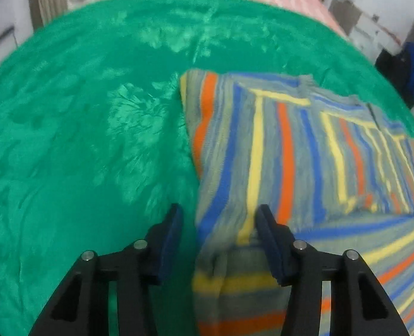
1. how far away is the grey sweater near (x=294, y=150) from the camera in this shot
13 centimetres
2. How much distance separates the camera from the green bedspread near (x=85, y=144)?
12 centimetres
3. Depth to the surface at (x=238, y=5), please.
41 centimetres
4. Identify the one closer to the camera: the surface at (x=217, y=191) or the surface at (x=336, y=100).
the surface at (x=217, y=191)
